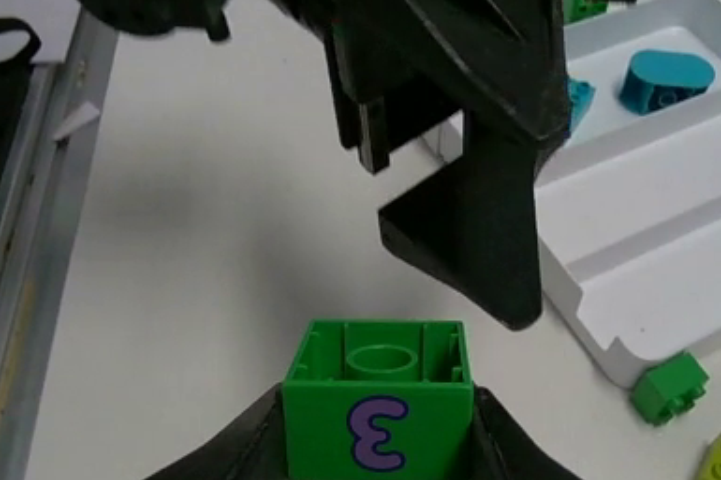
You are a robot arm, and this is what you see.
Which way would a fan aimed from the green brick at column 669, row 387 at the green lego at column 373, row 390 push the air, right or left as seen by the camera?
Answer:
Left.
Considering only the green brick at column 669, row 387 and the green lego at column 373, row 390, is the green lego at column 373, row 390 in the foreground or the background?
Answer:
The foreground.
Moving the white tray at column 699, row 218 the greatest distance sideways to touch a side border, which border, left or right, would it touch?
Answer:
Left.
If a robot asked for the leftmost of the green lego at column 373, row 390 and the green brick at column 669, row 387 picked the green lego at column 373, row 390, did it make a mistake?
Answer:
No.
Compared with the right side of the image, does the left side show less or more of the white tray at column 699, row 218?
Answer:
Less.
